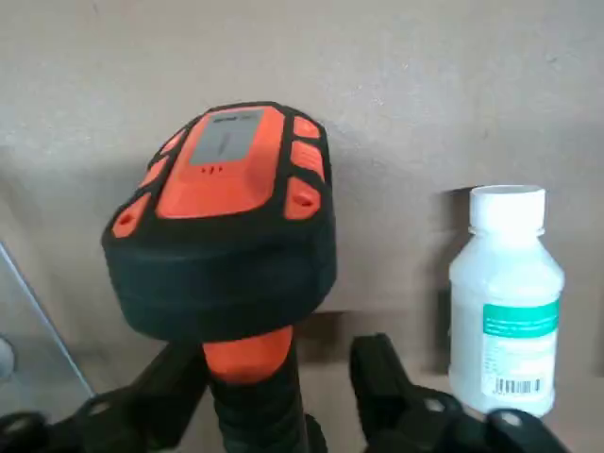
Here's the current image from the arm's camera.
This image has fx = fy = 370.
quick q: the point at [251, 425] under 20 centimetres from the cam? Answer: yep
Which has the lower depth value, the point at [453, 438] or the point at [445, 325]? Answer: the point at [453, 438]
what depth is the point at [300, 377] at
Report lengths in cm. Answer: 20.5 centimetres
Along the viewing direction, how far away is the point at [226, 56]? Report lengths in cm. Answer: 16.6 centimetres
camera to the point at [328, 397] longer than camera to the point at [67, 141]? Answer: yep
